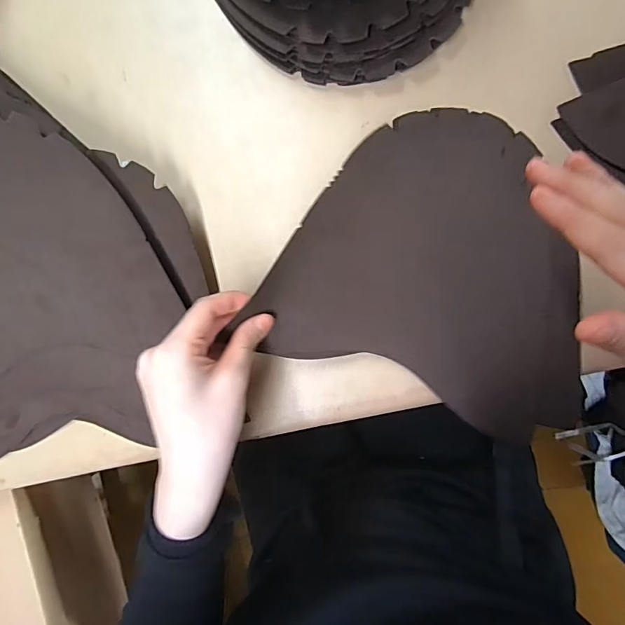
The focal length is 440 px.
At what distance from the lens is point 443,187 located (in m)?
0.316

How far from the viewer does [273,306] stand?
1.048 feet

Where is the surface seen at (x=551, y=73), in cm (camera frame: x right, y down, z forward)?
(17.3, -17.3, 31.5)

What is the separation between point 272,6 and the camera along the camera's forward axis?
0.307 metres

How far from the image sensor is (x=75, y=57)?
375mm

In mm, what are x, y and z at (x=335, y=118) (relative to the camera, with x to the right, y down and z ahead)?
(18, -153, 342)

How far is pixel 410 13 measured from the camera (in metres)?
0.296

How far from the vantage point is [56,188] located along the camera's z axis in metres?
0.316

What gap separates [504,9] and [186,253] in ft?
0.976

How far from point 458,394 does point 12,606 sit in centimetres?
48.5

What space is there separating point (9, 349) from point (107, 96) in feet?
0.742

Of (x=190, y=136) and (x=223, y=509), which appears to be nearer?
(x=223, y=509)

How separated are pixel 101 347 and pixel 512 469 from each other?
1.363 ft

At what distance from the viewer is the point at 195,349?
0.273 meters

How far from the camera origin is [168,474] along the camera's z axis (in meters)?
0.284

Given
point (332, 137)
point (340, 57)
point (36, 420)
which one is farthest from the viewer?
point (36, 420)

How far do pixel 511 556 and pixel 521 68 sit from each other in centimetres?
40.1

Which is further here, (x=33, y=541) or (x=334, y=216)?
(x=33, y=541)

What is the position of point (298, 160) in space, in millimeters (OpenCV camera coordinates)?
(-12, -122, 350)

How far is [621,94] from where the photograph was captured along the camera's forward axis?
0.998 feet

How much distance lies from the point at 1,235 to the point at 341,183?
0.252m

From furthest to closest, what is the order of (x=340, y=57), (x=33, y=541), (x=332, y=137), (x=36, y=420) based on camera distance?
1. (x=33, y=541)
2. (x=36, y=420)
3. (x=332, y=137)
4. (x=340, y=57)

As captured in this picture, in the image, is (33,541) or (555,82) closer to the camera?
(555,82)
